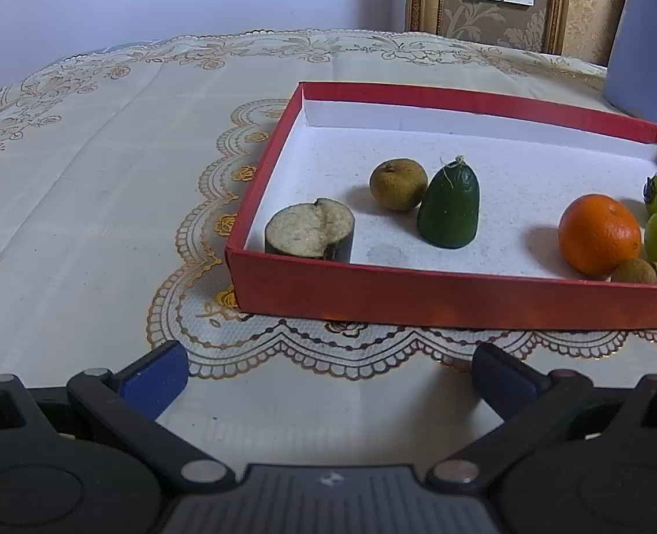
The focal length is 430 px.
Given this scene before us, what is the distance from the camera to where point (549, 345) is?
0.513 feet

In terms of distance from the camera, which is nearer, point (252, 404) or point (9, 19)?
point (252, 404)

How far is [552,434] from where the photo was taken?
71mm

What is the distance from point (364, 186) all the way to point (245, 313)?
4.16 inches

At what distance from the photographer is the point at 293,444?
0.13m

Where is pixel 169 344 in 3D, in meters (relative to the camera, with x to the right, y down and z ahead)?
(-0.051, 0.025, 0.131)

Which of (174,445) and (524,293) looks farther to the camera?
(524,293)

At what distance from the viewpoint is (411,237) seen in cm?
20.3

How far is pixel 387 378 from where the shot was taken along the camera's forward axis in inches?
5.84

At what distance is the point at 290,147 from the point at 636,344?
0.713 feet

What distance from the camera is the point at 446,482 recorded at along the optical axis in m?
0.06

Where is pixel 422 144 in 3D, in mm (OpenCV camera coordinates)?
(63, -82, 276)

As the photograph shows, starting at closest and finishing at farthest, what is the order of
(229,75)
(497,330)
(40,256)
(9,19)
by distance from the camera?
(497,330)
(40,256)
(229,75)
(9,19)

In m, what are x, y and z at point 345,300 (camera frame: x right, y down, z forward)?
(0.006, 0.012, 0.157)

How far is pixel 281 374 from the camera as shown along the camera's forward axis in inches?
5.87

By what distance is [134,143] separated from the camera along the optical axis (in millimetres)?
290

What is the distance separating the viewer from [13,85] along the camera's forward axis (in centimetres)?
46.3

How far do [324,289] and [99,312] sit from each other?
9.9 centimetres

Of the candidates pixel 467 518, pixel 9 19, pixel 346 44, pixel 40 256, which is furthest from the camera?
pixel 9 19

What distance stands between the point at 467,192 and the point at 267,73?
298mm

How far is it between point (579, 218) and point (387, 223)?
94mm

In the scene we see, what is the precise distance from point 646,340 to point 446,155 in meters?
0.17

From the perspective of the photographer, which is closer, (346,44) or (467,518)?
(467,518)
